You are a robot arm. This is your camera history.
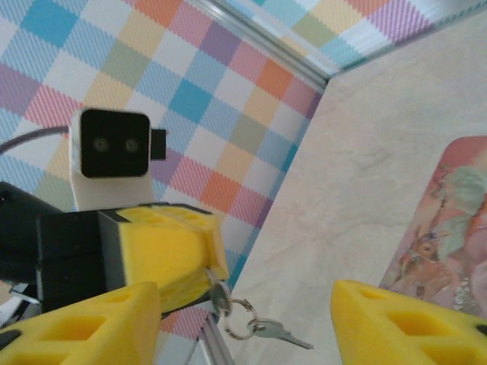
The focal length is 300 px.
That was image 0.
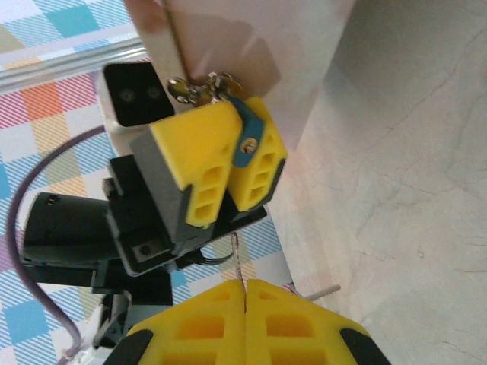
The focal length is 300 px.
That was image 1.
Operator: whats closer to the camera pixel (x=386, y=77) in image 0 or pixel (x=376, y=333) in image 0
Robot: Pixel (x=376, y=333) in image 0
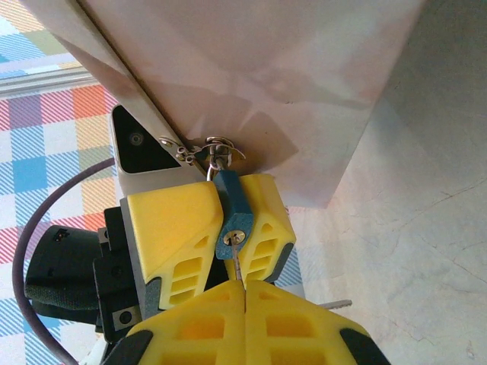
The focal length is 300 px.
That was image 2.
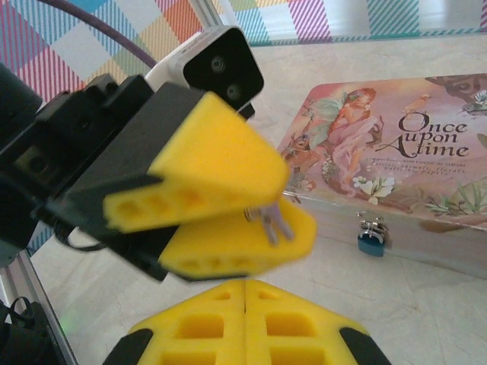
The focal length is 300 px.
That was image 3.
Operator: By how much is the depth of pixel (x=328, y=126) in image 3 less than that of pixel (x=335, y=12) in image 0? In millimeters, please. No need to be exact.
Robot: 282 millimetres
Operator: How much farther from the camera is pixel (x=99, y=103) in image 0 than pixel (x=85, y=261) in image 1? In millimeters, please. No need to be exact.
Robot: 483 millimetres
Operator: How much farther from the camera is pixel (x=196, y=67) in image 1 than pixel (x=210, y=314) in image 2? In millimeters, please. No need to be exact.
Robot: 64 millimetres
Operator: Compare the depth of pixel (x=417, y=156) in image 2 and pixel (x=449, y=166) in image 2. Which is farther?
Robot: Pixel (x=417, y=156) in image 2
